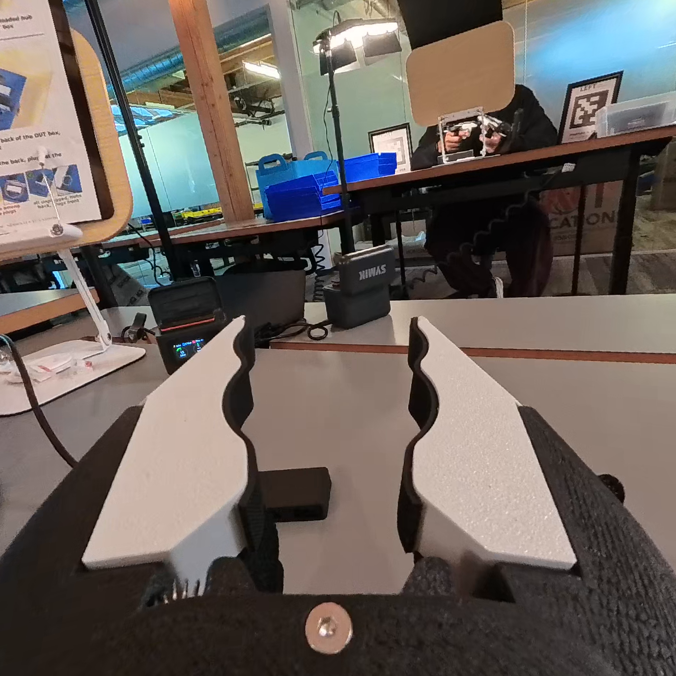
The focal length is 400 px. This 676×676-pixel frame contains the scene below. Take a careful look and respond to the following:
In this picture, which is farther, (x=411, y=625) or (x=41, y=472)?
(x=41, y=472)

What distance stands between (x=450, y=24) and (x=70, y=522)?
1.628 metres

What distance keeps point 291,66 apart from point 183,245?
8.246 ft

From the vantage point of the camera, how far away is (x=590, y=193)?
3177 mm

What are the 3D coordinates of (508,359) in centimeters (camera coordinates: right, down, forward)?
(14.9, 2.0, 34.7)

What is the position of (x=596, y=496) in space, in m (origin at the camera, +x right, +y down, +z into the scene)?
(0.046, 0.029, 0.070)

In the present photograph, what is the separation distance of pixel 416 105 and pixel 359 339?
133.1 centimetres

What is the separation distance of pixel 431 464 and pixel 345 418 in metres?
0.225

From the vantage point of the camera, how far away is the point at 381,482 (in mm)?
228

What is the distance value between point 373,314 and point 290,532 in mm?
326

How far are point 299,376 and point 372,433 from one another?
0.126m

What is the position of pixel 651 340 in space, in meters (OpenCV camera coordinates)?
(0.265, 0.004, 0.338)

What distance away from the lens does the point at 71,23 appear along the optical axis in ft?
13.459

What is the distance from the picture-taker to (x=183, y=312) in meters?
0.458

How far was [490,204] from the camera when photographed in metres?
1.674

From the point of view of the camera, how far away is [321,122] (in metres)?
3.844

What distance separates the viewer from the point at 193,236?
2.051 meters

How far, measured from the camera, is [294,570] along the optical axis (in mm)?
182

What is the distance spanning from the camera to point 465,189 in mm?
1493
